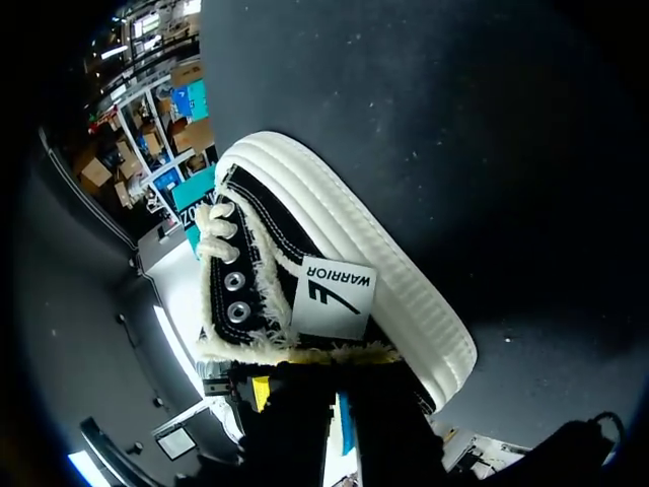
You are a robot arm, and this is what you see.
<question>Let me know the depth of the shoe at (335, 263). No need to be exact. Reply in plain English.</question>
<answer>It's about 10 cm away.</answer>
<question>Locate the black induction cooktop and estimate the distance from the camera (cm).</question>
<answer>No black induction cooktop in view, so I can't say.</answer>
